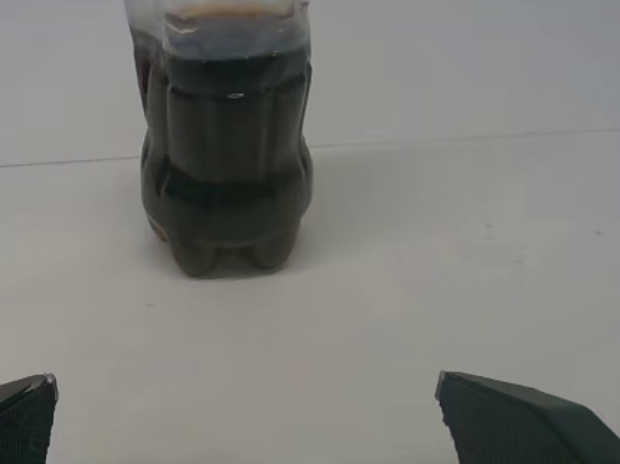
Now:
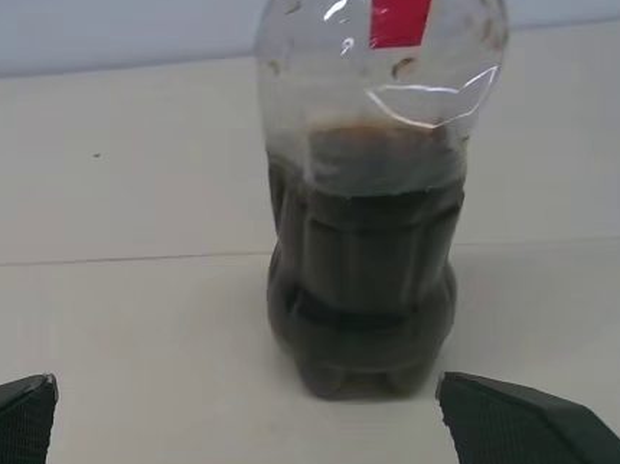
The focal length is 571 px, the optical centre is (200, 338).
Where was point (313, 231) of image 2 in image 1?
[174, 101]
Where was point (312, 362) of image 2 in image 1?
[183, 240]
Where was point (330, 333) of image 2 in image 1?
[197, 207]
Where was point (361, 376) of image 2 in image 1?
[231, 256]
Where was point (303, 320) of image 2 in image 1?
[171, 196]
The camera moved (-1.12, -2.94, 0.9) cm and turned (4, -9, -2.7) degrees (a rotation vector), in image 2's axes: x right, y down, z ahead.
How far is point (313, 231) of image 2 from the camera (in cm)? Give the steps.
Same point in image 1: (174, 101)
Lens distortion: small
Without the rotation = (174, 101) rotated by (-4, 9, 2.7) degrees = (274, 146)
Parallax in y = 146 - 231 = -85 px
Pixels from centre = 146 - 338 = -192 px
Depth = (focal length · move down - pixels from centre · move ahead) / parallax = (571 · (-2.94) - (-192) · 0.9) / (-85) = (-1678.74 - (-172.8)) / (-85) = -1505.94 / (-85) = 17.7 cm
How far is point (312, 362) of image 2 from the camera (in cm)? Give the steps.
Same point in image 1: (183, 240)
Lens distortion: small
Without the rotation = (183, 240) rotated by (-4, 9, 2.7) degrees = (277, 281)
Parallax in y = 281 - 362 = -81 px
Pixels from centre = 281 - 338 = -57 px
Depth = (focal length · move down - pixels from centre · move ahead) / parallax = (571 · (-2.94) - (-57) · 0.9) / (-81) = (-1678.74 - (-51.3)) / (-81) = -1627.44 / (-81) = 20.1 cm
